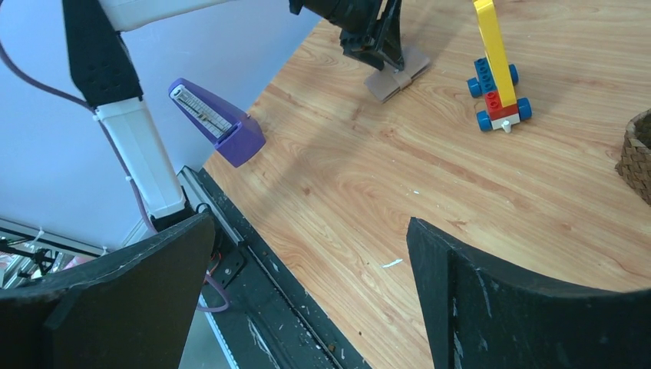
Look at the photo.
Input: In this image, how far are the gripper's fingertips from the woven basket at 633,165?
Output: 13.3 inches
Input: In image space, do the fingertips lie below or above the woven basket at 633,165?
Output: below
